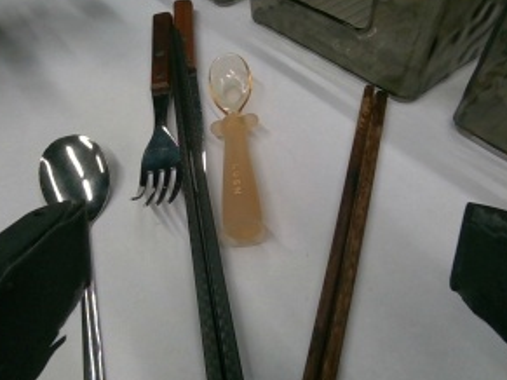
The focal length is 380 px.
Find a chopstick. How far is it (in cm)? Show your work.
Pixel: (340, 274)
Edge pixels: (334, 238), (361, 243)
Size in the image = sqrt((361 - 334)^2 + (243 - 238)^2) = 27 px
Actual size: about 1.2 cm
Depth = focal length * actual size / size in the image = 380 * 1.2 / 27 = 16.9 cm
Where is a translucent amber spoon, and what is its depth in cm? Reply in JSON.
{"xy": [230, 75], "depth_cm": 24.0}
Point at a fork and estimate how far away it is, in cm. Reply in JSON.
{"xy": [161, 176], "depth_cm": 20.2}
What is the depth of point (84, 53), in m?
0.30
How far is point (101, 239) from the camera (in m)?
0.18
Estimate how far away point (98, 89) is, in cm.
26.4
